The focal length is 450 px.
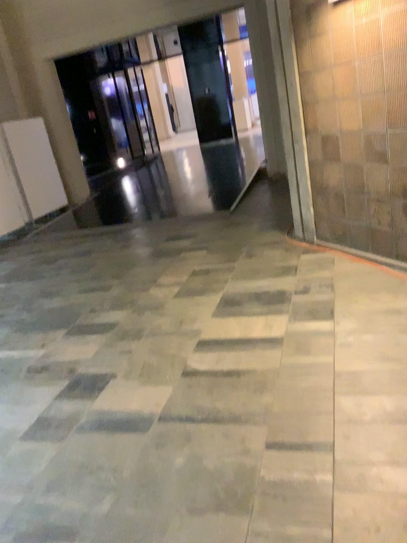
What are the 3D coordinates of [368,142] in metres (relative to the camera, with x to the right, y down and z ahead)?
(1.25, -0.93, 3.40)

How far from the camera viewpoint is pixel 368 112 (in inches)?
130

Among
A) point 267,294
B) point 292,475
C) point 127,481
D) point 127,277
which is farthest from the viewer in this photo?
point 127,277

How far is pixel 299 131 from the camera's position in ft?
13.5

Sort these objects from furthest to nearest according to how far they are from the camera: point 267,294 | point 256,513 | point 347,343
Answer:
point 267,294
point 347,343
point 256,513

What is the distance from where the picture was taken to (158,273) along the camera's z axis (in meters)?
4.58

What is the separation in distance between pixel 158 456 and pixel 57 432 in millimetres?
661

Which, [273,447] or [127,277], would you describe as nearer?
[273,447]

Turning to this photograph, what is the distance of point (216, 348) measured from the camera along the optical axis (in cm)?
297

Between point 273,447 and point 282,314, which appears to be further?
point 282,314

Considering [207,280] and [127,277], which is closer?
[207,280]

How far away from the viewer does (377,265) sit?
3.71 meters

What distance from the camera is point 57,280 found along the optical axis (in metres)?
4.95

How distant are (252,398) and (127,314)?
1678 millimetres

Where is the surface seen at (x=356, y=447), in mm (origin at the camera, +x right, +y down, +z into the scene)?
(659, 780, 1938)

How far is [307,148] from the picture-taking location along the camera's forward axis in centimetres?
412

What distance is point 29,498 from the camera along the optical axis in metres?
2.03

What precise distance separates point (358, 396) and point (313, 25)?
2919mm

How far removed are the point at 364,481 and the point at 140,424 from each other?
114 centimetres

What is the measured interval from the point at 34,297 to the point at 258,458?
3318 mm

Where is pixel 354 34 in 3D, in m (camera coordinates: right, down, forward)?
(1.09, -1.66, 3.25)

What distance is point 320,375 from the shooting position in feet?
8.09

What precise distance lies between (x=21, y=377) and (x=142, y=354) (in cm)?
86
